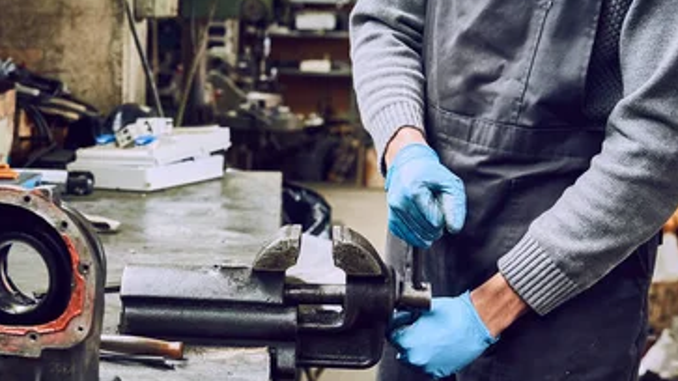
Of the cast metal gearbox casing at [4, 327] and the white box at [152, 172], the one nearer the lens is the cast metal gearbox casing.
